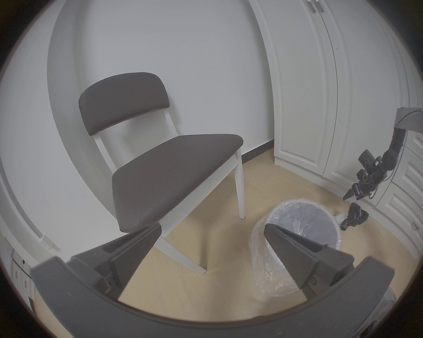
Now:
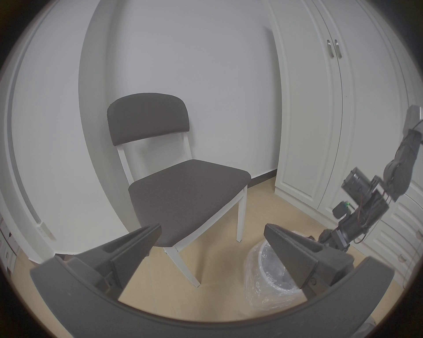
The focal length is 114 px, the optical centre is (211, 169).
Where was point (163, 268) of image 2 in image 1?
[166, 258]
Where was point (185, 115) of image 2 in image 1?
[163, 90]
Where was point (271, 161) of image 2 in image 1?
[267, 130]
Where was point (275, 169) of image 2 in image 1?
[272, 140]
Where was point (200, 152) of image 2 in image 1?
[186, 127]
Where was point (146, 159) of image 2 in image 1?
[131, 146]
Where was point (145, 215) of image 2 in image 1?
[121, 199]
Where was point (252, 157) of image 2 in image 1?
[246, 128]
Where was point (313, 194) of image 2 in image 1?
[316, 159]
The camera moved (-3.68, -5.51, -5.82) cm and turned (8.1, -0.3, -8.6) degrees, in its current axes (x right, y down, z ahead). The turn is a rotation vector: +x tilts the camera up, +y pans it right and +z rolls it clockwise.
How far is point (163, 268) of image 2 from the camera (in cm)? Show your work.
Same point in image 1: (166, 258)
Lens distortion: too large to triangulate
Depth by eye ≈ 44.8 cm
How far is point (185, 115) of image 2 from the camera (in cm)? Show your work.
Same point in image 1: (163, 90)
Lens distortion: too large to triangulate
Depth by eye ≈ 55.9 cm
